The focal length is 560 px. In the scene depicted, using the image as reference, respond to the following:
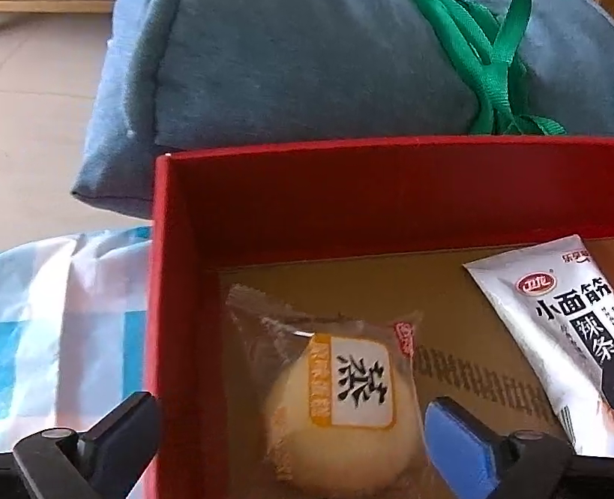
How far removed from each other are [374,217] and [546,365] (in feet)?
0.36

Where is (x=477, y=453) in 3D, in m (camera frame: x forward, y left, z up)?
(0.109, -0.036, -0.042)

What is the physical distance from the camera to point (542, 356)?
0.24 meters

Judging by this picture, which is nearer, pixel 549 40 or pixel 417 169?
pixel 417 169

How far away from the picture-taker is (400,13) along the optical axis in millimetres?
324

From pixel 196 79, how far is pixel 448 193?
0.432ft

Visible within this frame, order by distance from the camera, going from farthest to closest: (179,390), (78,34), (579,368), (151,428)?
(78,34), (579,368), (179,390), (151,428)

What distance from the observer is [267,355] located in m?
0.22

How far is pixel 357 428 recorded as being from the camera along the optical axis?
7.40 inches

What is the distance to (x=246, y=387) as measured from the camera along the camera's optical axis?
241 mm

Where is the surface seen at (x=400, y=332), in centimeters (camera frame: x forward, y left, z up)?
(22.2, -3.8, -3.3)

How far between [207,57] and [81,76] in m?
0.71

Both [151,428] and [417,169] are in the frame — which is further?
[417,169]

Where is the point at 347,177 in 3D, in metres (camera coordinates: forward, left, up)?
(0.254, -0.018, 0.033)

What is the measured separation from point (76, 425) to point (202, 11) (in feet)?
0.67

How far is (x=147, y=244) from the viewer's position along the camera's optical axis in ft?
0.96

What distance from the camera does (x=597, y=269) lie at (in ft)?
0.87

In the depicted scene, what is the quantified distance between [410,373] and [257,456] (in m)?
0.07

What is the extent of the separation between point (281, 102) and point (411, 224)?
8.9 centimetres

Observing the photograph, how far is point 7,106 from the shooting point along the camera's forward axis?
80.7cm

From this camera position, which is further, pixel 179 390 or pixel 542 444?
pixel 179 390

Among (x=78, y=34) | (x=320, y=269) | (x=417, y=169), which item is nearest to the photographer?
(x=417, y=169)

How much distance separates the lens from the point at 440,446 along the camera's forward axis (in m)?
0.13
